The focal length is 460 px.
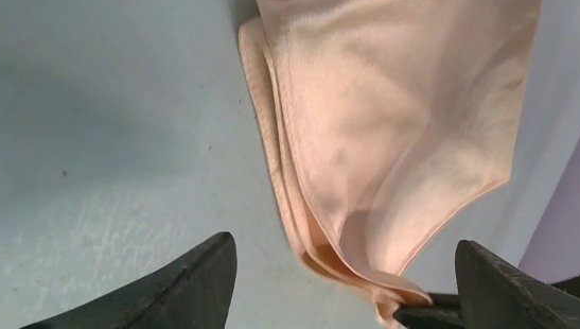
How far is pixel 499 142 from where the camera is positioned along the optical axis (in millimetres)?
372

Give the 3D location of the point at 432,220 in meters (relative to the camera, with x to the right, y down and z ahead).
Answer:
(0.113, 0.044, 0.348)

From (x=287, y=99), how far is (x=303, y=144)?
28 mm

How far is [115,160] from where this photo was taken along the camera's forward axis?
0.15 meters

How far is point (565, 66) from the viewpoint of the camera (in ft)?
1.60

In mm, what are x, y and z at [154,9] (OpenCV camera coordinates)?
(-38, -44, 138)

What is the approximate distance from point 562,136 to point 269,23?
2.020ft

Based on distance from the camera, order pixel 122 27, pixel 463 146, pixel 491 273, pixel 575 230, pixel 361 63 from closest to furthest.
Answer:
1. pixel 491 273
2. pixel 122 27
3. pixel 361 63
4. pixel 463 146
5. pixel 575 230

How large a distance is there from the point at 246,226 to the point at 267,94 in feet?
0.20

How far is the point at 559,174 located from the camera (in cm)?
73.8

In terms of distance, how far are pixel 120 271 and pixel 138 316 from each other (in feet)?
0.27

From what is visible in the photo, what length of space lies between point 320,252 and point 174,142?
0.11 meters

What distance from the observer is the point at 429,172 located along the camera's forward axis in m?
0.31

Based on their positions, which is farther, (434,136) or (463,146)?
(463,146)

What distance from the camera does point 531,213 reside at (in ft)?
2.27

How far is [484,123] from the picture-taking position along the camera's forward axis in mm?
345

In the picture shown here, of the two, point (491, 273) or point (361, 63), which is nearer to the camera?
point (491, 273)

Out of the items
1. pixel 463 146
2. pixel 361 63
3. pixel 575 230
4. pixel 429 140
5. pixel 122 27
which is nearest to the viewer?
pixel 122 27

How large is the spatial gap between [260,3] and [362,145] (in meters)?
0.10

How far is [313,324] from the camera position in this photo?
0.28 meters

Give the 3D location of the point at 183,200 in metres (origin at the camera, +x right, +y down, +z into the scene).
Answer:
(-0.038, 0.013, 0.172)

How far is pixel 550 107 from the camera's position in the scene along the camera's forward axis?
0.51m
